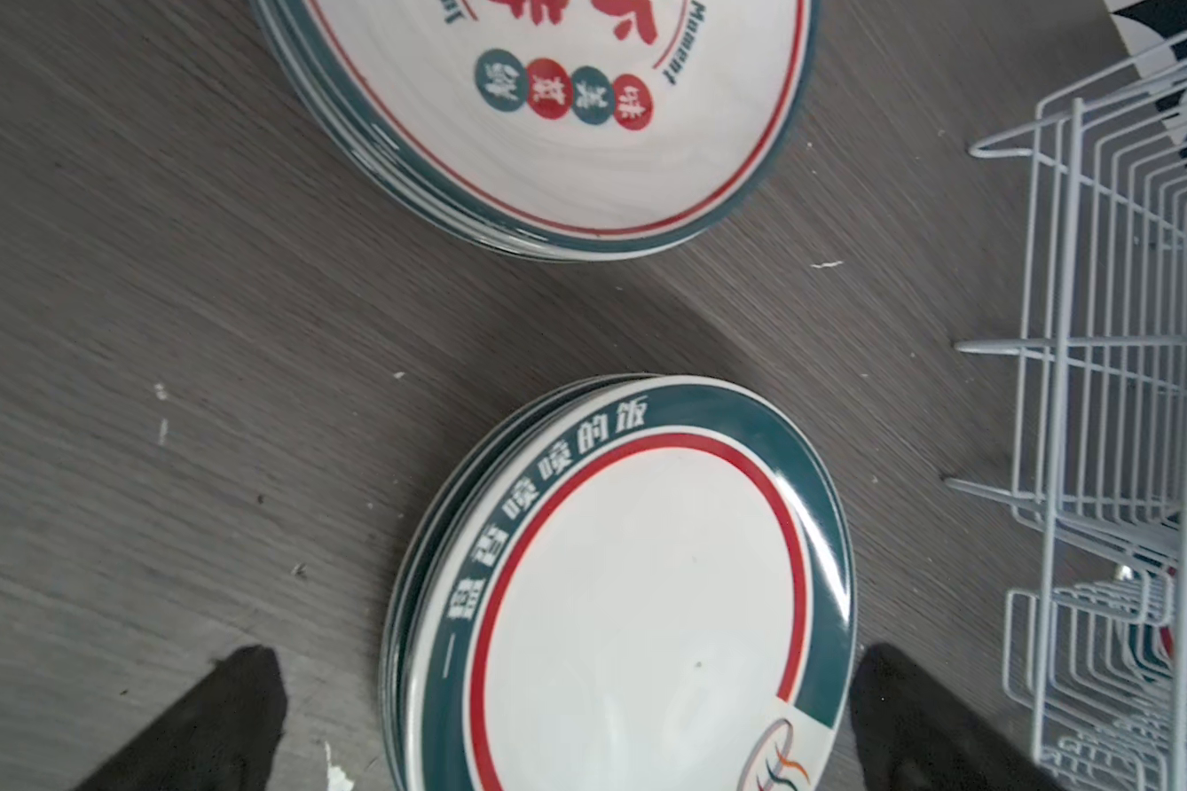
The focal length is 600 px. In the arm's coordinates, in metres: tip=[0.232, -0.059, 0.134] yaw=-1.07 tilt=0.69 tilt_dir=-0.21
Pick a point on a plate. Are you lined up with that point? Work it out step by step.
Plate: at (635, 635)
Going straight down, the gripper lands at: (385, 518)
Offset right in the image ~ 0.078 m
Offset up in the image ~ -0.039 m
Image right, in the arm's axes = (cos(yaw), sin(yaw)) = (cos(-1.07), sin(-1.07)) = (0.480, -0.877)
Image up, in the arm's axes = (-sin(yaw), cos(yaw)) = (0.877, 0.480)
Move = offset right * image right + offset up * image up = 0.078 * (0.480, -0.877) + (-0.039) * (0.877, 0.480) = (0.003, -0.087) m
New position = tip + move = (0.232, -0.059) + (0.003, -0.087) = (0.235, -0.146) m
Length of the move = sqrt(0.003**2 + (-0.087)**2) = 0.087 m
Lined up (within 0.02 m)? 0.087 >= 0.02, so no
